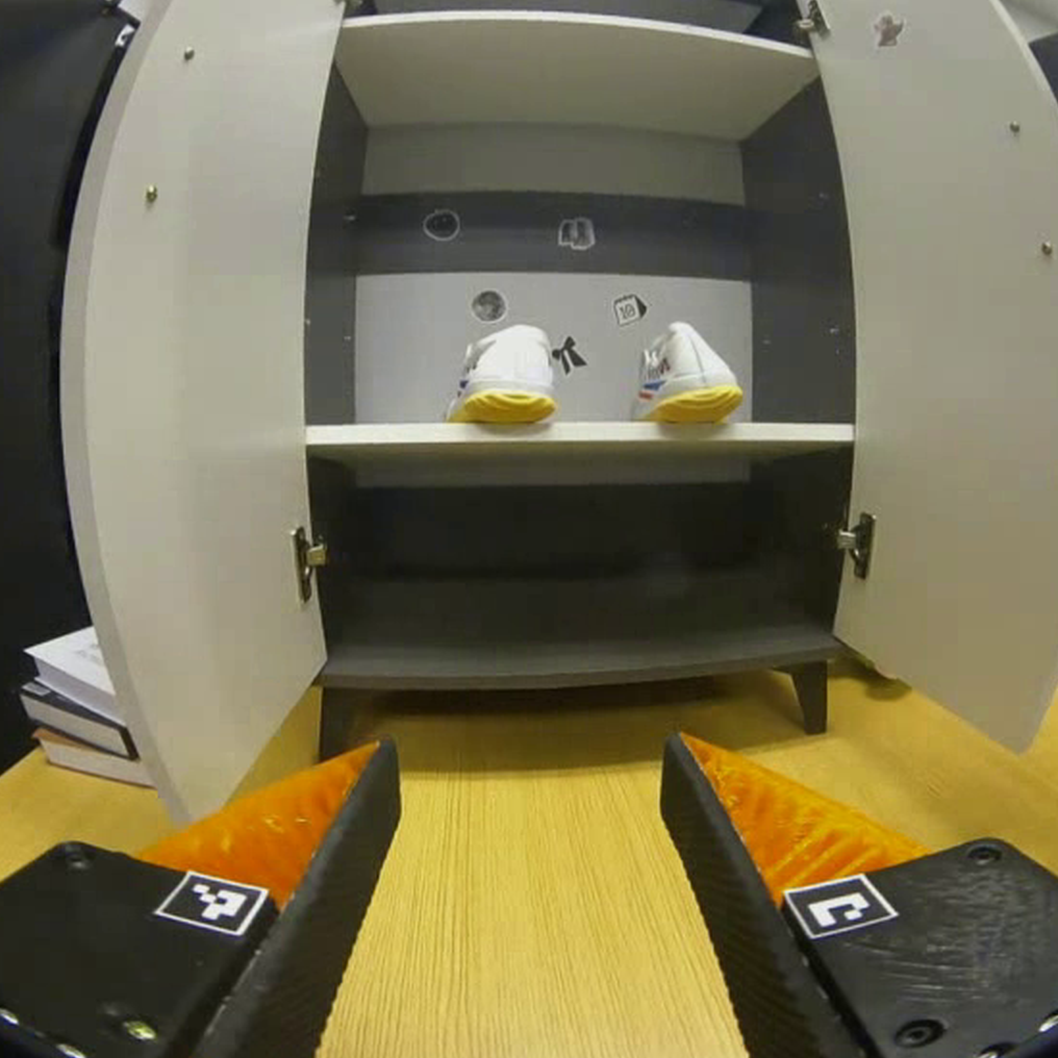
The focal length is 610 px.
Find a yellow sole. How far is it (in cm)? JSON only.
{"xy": [493, 404], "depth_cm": 42.1}
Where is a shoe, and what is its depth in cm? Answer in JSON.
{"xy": [689, 391], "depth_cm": 43.3}
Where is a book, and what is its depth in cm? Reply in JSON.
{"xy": [58, 712], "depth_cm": 40.4}
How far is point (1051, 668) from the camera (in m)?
0.268
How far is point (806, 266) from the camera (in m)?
0.552
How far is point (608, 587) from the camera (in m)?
0.678
